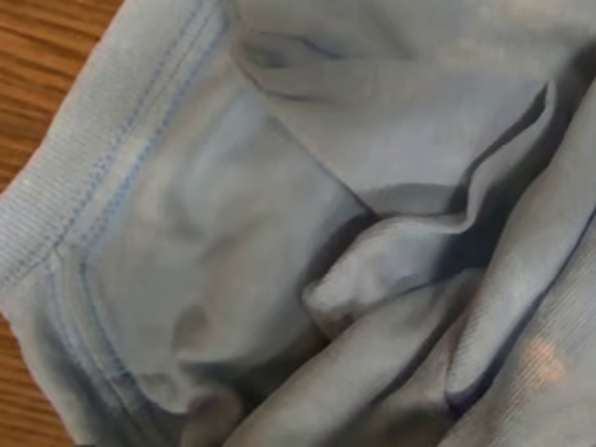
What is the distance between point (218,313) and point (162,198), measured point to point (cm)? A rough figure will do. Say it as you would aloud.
Three centimetres.

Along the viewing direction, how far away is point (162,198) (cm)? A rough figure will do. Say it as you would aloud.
Seventeen centimetres.

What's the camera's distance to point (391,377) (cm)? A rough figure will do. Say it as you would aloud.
Fifteen centimetres.

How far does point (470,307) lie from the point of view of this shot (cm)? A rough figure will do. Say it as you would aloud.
Fourteen centimetres.

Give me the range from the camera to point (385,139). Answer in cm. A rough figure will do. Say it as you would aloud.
Fifteen centimetres.

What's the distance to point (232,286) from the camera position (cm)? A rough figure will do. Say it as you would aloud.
Seventeen centimetres.

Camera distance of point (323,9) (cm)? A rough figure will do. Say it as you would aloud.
Fifteen centimetres.

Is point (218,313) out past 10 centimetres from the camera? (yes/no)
Yes.

